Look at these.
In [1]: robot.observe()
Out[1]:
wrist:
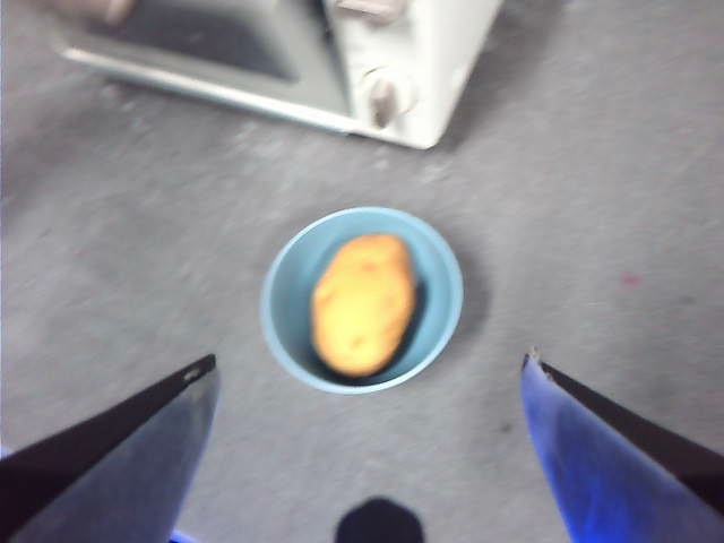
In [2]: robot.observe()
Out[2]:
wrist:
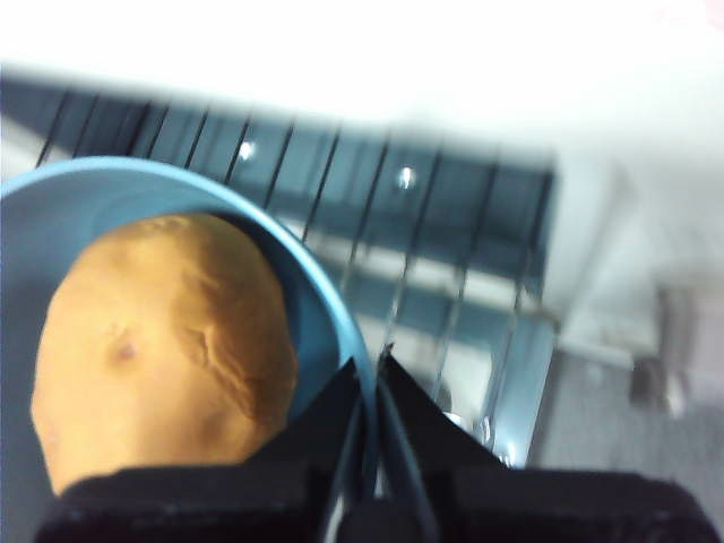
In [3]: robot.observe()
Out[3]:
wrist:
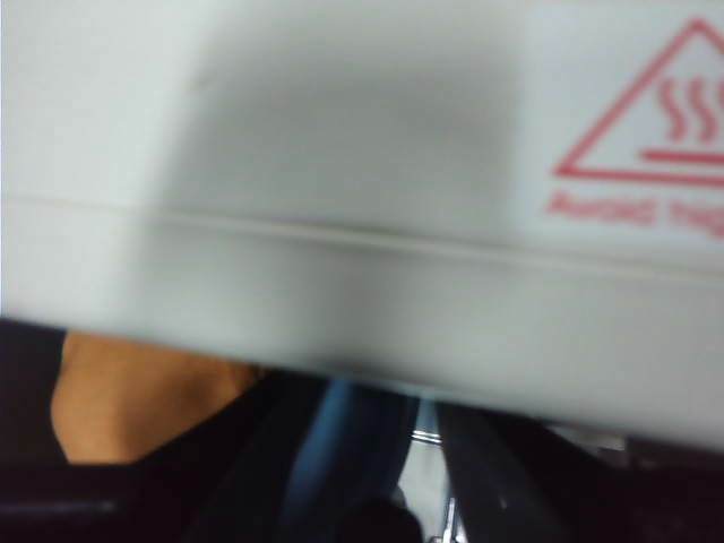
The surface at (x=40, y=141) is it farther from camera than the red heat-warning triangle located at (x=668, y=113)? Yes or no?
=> Yes
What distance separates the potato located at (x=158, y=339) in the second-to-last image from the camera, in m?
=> About 0.109 metres from the camera.
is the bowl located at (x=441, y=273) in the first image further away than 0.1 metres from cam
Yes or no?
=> Yes
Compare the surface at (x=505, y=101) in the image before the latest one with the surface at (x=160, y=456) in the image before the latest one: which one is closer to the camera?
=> Should be the surface at (x=505, y=101) in the image before the latest one.
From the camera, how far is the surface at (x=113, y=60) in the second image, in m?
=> Somewhere near 0.099 metres.
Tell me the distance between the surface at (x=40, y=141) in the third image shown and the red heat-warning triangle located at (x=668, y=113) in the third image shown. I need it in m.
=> roughly 0.105 metres
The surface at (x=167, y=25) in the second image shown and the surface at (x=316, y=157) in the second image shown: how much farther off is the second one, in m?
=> Roughly 0.211 metres.
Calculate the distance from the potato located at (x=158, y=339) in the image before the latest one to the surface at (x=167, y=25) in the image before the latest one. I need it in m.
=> It's about 0.062 metres.
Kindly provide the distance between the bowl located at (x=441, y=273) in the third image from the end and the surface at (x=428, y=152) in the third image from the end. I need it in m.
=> Roughly 0.132 metres in a straight line.
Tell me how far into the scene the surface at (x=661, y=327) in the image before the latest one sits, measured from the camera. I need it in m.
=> 0.102 metres or so.
